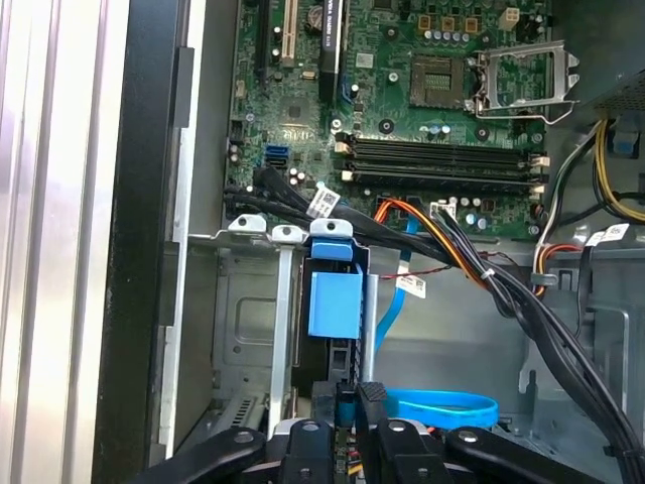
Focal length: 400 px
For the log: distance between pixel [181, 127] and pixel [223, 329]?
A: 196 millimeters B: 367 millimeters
A
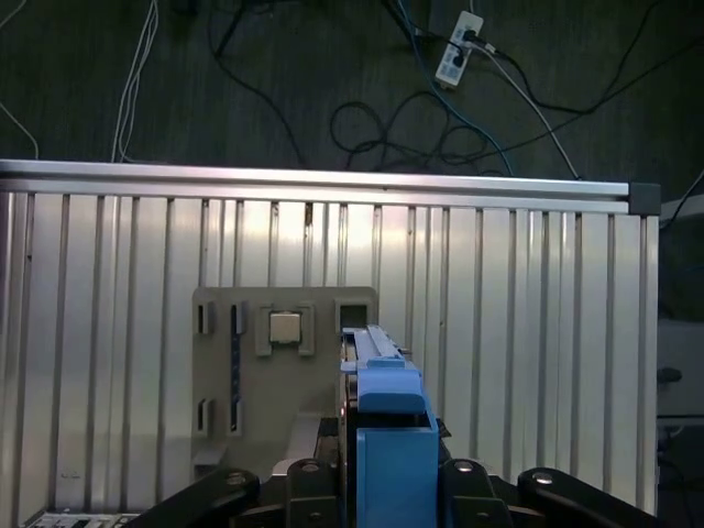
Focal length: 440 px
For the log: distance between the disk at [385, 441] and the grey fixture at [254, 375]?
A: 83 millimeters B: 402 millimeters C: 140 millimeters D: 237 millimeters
B
